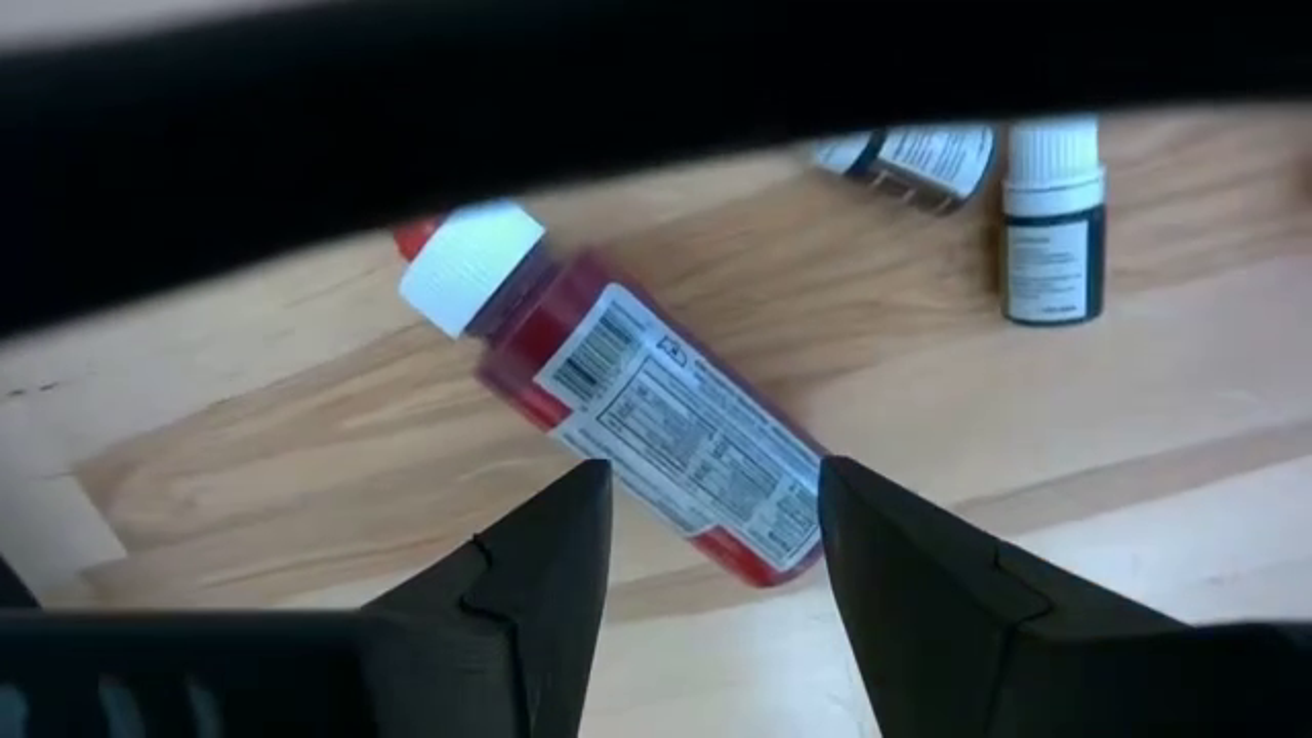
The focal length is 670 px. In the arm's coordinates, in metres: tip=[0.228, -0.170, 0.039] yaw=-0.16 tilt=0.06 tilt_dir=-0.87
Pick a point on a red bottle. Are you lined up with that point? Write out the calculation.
Red bottle: pixel (603, 372)
Going straight down, the gripper lands at: (707, 432)
Gap right in the picture: about -0.019 m
Gap up in the picture: about 0.013 m
Picture right, in the arm's axes = (cos(yaw), sin(yaw)) = (cos(-0.16), sin(-0.16)) = (0.987, -0.159)
Picture up, in the arm's axes = (-sin(yaw), cos(yaw)) = (0.159, 0.987)
Move = gap right * picture right + gap up * picture up = -0.019 * (0.987, -0.159) + 0.013 * (0.159, 0.987) = (-0.017, 0.016) m
New position = tip + move = (0.228, -0.170) + (-0.017, 0.016) = (0.211, -0.154) m
Distance to move = sqrt((-0.017)^2 + 0.016^2) = 0.023 m
Lined up (within 0.02 m)? 0.023 >= 0.02, so no
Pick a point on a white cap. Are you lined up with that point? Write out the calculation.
White cap: pixel (488, 234)
Going straight down, the gripper lands at: (707, 432)
Gap right in the picture: about -0.039 m
Gap up in the picture: about 0.037 m
Picture right, in the arm's axes = (cos(yaw), sin(yaw)) = (cos(-0.16), sin(-0.16)) = (0.987, -0.159)
Picture up, in the arm's axes = (-sin(yaw), cos(yaw)) = (0.159, 0.987)
Move = gap right * picture right + gap up * picture up = -0.039 * (0.987, -0.159) + 0.037 * (0.159, 0.987) = (-0.033, 0.043) m
New position = tip + move = (0.228, -0.170) + (-0.033, 0.043) = (0.195, -0.127) m
Distance to move = sqrt((-0.033)^2 + 0.043^2) = 0.054 m
Lined up (within 0.02 m)? 0.054 >= 0.02, so no
